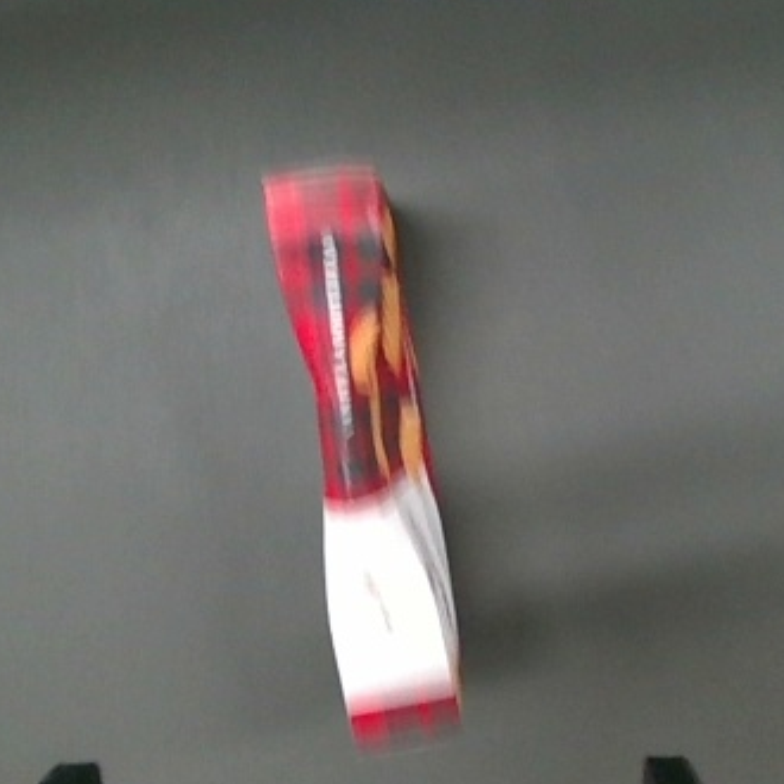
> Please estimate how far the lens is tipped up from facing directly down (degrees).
3
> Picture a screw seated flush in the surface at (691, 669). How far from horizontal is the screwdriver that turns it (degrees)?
90
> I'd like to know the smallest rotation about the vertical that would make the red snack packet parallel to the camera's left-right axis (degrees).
80
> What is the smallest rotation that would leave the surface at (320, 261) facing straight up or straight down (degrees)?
5
